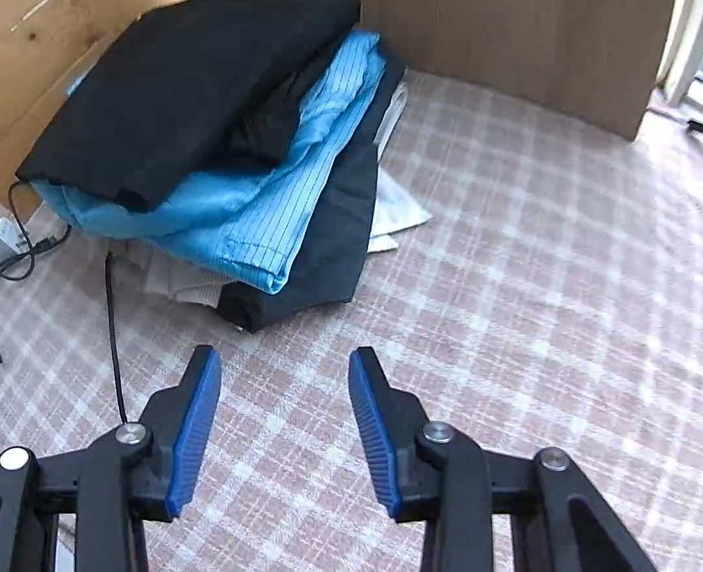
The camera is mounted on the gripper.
(1) the depth at the surface at (315,35)? Report lengths in centimeters.
Solution: 26.5cm
(2) the depth at the surface at (100,155)? Report lengths in centimeters.
Solution: 21.9cm
(3) the depth at the surface at (118,374)? Report lengths in centimeters.
Solution: 28.2cm
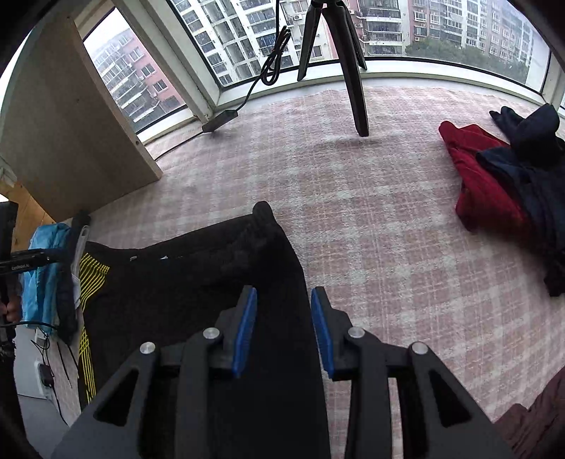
(4) the depth at the surface at (116,137)? Report lengths in centimeters.
Solution: 23.2cm
(5) the depth at the surface at (381,147)? Report lengths in centimeters.
Solution: 20.8cm
(6) the depth at the surface at (172,173)? Report lengths in centimeters.
Solution: 29.4cm
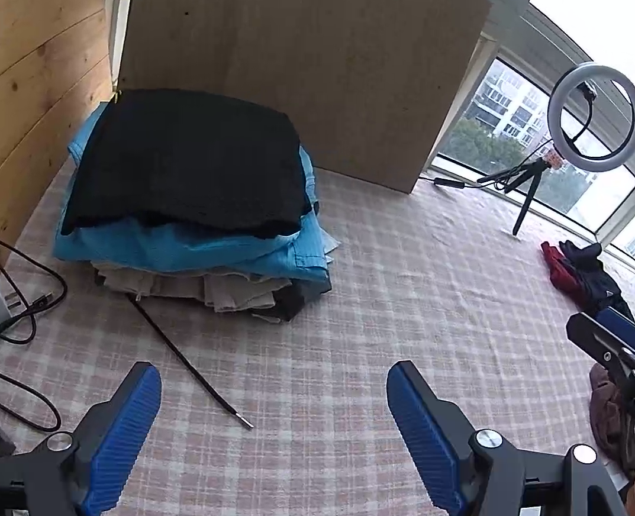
(7) the depth at the surface at (531,513)? Report lengths in centimeters.
Solution: 31.3cm
(8) the depth at the surface at (545,206)? Report lengths in centimeters.
Solution: 97.3cm
(9) the depth at the surface at (115,178)? Report lengths in centimeters.
Solution: 26.3cm
